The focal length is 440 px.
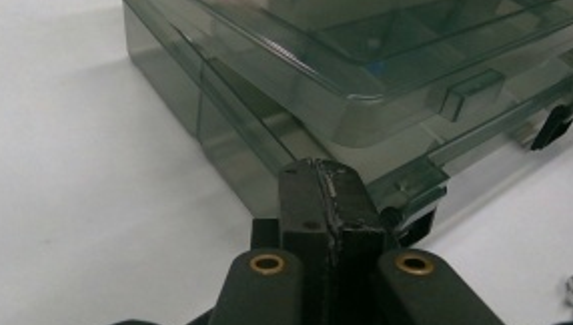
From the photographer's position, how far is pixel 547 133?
0.209m

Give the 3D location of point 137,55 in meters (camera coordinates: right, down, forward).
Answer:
(-0.064, -0.046, 0.186)

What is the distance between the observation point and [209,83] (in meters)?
0.141

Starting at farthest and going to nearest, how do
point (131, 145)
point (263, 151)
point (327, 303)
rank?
point (131, 145), point (263, 151), point (327, 303)

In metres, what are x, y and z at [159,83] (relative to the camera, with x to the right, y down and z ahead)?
(-0.052, -0.032, 0.178)

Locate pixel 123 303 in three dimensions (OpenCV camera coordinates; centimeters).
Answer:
(-4.8, 4.2, 12.4)

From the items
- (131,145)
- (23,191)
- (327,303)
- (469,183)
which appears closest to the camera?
(327,303)

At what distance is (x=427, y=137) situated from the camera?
0.461ft

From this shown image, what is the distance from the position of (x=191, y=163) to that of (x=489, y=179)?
0.431 ft

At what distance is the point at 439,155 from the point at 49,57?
16.3cm

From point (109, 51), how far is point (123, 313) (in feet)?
0.407

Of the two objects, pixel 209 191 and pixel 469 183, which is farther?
pixel 469 183

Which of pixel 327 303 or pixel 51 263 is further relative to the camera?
pixel 51 263

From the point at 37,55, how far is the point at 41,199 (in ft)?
0.254

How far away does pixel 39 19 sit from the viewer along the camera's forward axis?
0.658 feet

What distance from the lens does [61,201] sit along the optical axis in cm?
14.1

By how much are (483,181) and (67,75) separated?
186mm

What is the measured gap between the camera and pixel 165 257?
0.448 ft

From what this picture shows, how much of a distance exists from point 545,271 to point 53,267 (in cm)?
17.7

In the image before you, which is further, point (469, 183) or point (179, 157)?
point (469, 183)

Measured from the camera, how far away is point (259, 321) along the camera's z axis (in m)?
0.059

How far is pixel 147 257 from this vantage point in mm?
135

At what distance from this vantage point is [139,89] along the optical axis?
0.604ft
